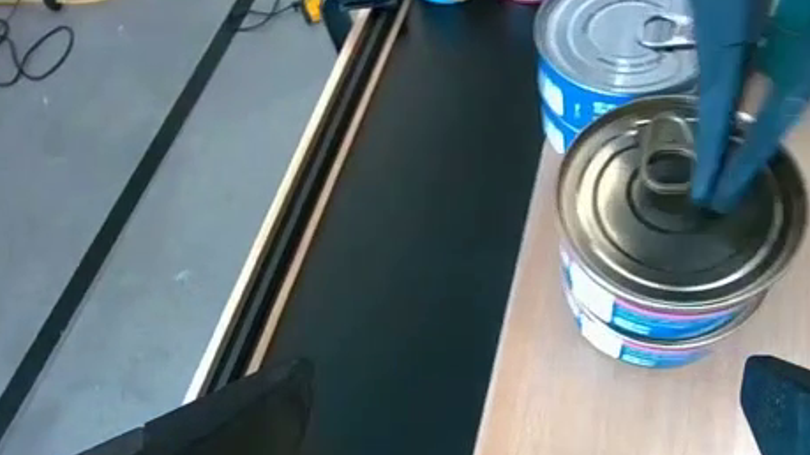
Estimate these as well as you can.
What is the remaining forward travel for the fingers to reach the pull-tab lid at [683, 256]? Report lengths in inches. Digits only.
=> 3
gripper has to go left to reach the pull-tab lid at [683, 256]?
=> No.
